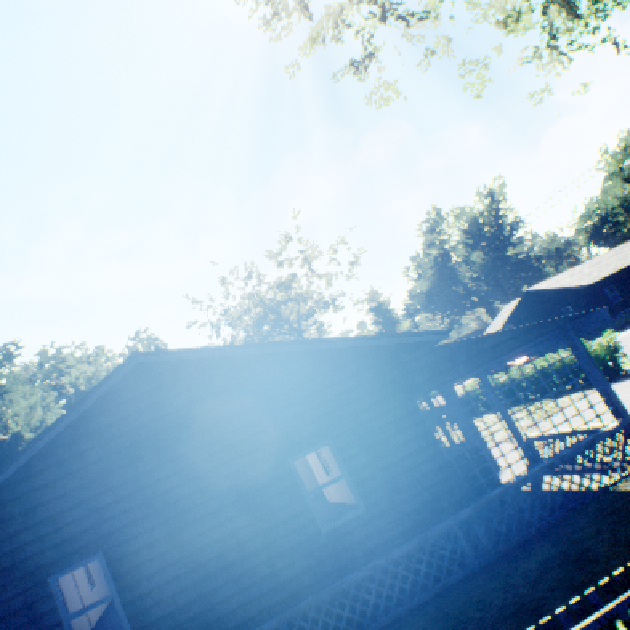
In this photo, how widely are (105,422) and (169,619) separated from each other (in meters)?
3.86

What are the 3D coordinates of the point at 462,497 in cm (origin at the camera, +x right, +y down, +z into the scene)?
(297, 385, 1118)

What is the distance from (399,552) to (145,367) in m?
6.33

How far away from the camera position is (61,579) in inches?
615

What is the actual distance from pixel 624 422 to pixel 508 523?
3.45 meters

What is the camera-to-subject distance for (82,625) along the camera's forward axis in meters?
15.8

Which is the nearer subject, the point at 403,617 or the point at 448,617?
the point at 448,617

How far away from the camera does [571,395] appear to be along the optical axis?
26100 mm

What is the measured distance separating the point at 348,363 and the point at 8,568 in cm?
780

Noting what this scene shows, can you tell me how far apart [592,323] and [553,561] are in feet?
19.4

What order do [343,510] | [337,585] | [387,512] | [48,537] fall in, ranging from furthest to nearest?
[343,510], [387,512], [337,585], [48,537]

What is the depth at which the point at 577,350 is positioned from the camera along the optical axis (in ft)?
43.0

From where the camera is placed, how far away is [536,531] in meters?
11.4

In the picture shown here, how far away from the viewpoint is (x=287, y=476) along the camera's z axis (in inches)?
409

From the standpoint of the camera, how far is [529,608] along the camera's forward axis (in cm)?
849

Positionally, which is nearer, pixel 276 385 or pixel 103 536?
pixel 103 536

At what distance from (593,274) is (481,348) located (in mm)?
44940

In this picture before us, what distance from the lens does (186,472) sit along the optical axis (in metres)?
9.91

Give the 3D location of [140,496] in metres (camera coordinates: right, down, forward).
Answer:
(-3.45, 3.57, 9.54)

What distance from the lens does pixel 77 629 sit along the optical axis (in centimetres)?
1517

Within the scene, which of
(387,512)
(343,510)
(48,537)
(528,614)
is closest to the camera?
(528,614)

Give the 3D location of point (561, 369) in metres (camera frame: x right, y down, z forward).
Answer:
(12.02, 2.83, 27.70)

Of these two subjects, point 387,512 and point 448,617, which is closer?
point 448,617
